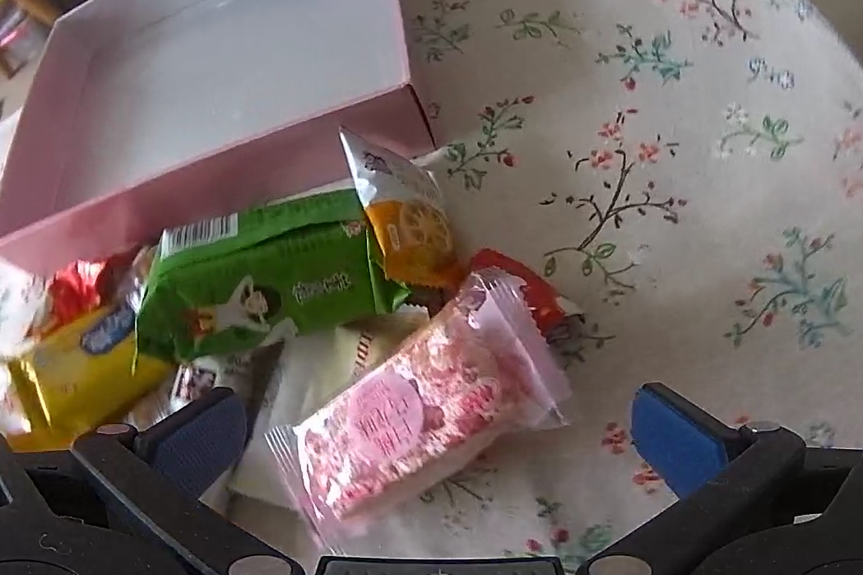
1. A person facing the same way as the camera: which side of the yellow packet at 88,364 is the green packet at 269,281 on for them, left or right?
right
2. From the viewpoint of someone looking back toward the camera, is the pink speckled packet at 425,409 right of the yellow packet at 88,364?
no
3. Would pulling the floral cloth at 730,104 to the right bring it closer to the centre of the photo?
no
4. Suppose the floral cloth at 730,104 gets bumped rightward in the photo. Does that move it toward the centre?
no
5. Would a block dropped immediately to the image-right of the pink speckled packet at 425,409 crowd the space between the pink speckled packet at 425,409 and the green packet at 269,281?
no
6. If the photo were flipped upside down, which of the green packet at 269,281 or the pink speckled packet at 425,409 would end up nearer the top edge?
the pink speckled packet
